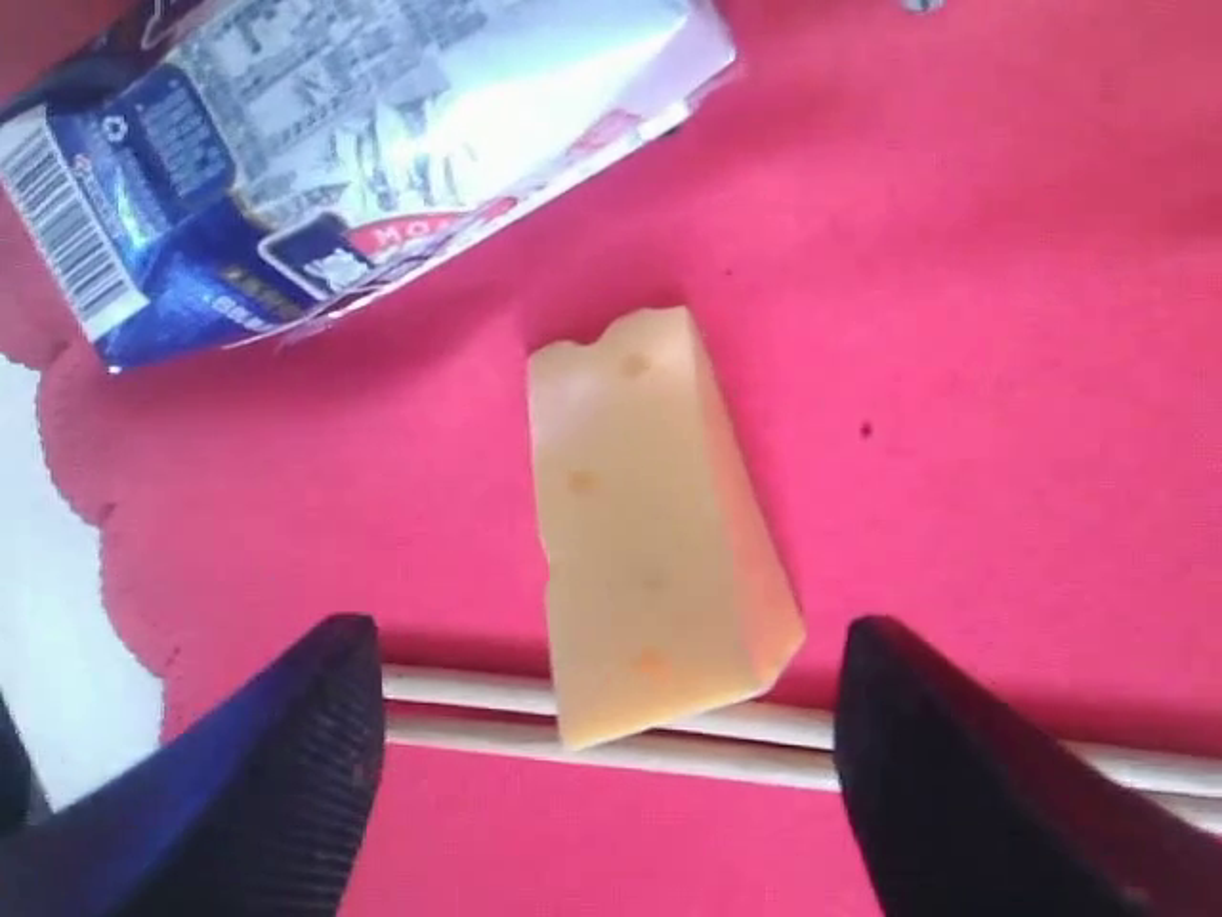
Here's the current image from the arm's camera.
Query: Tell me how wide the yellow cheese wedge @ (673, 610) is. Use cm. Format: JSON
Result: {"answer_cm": 3.8}
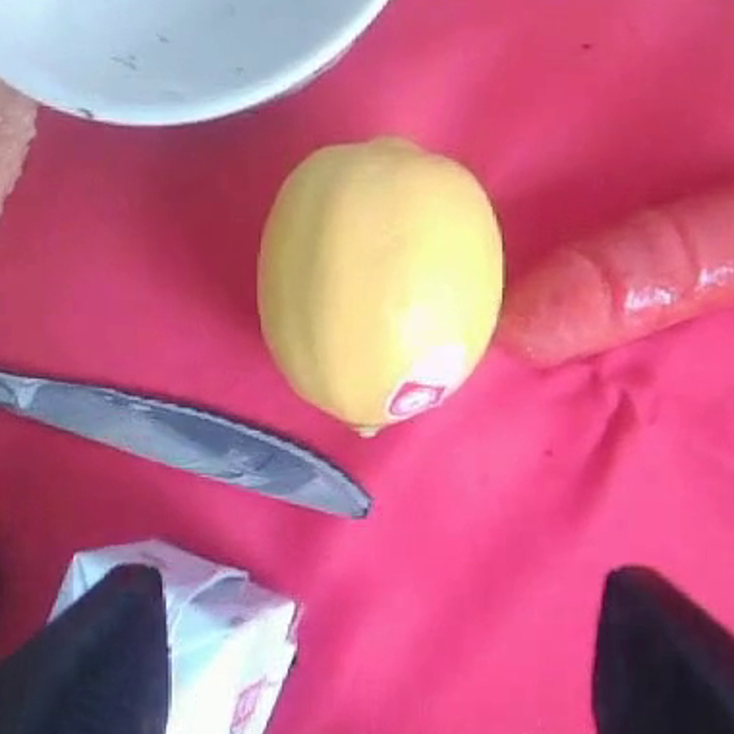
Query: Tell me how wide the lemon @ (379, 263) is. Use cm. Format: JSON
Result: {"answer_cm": 5.6}
